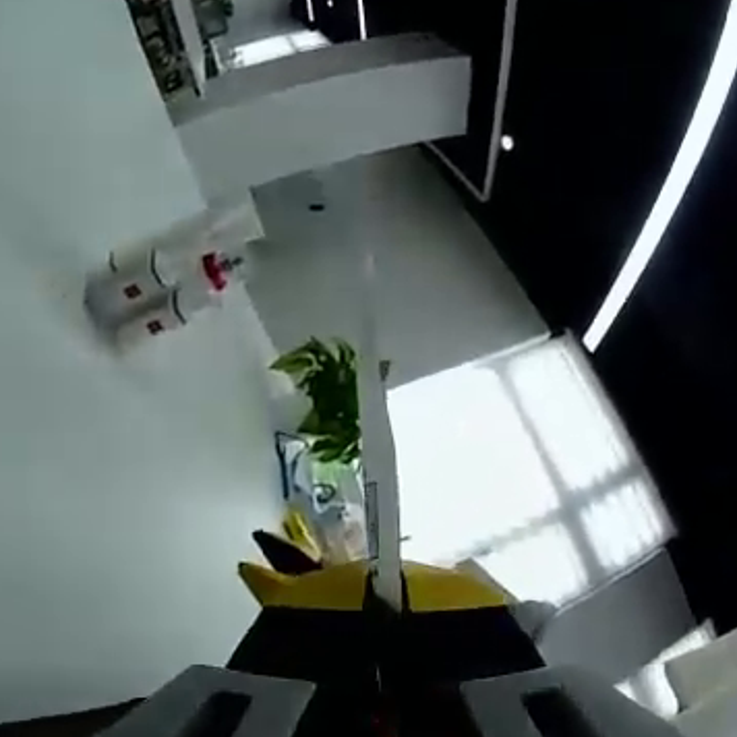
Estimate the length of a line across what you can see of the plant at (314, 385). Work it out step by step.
Actual span ≈ 39.8 cm
Opposite edges: (312, 338), (318, 460)
Span in pixels = √((318 - 312)² + (460 - 338)²) = 122 px
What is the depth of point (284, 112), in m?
2.421
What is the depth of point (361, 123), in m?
2.676
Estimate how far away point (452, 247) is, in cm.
334.9
